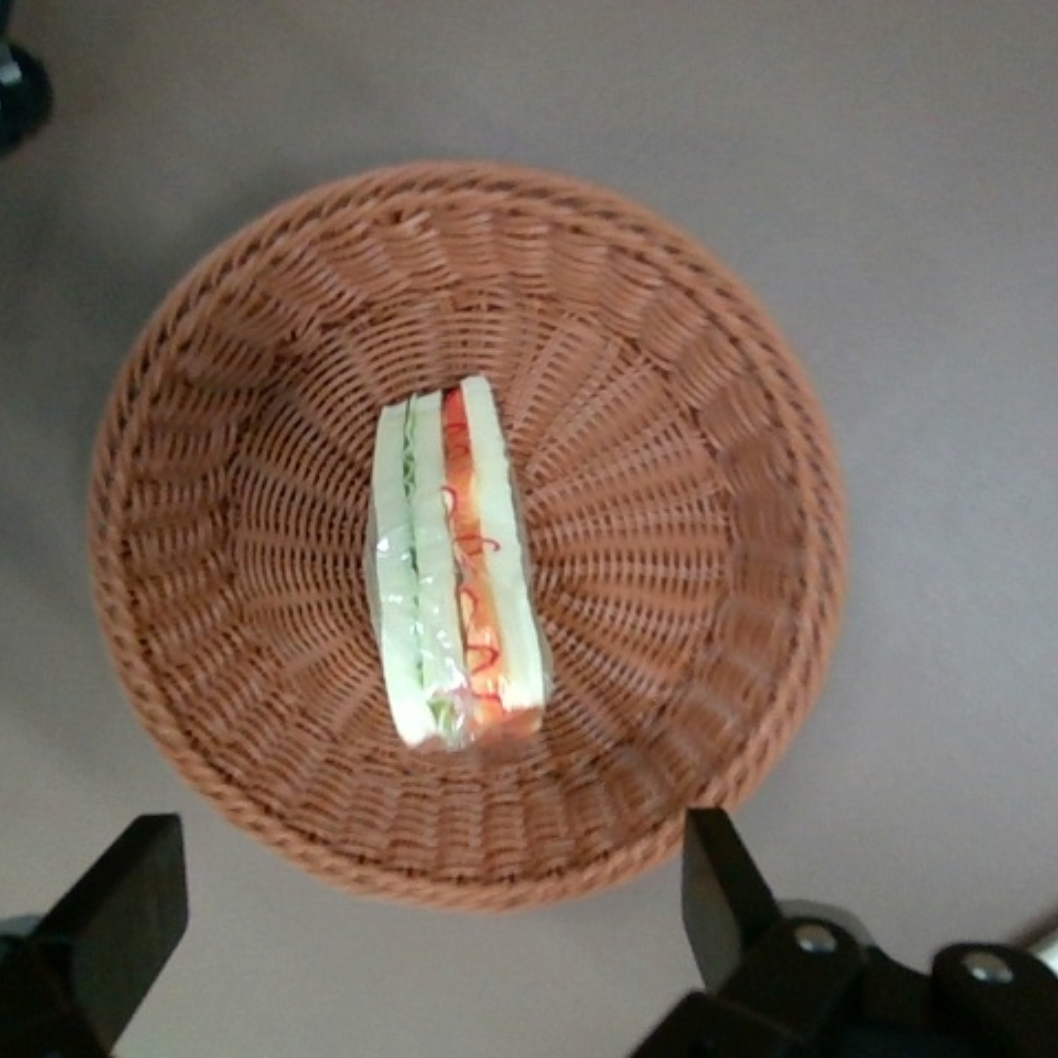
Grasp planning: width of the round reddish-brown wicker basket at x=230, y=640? around 11.4 in
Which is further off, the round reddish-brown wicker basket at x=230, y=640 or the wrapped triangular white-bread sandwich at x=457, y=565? the round reddish-brown wicker basket
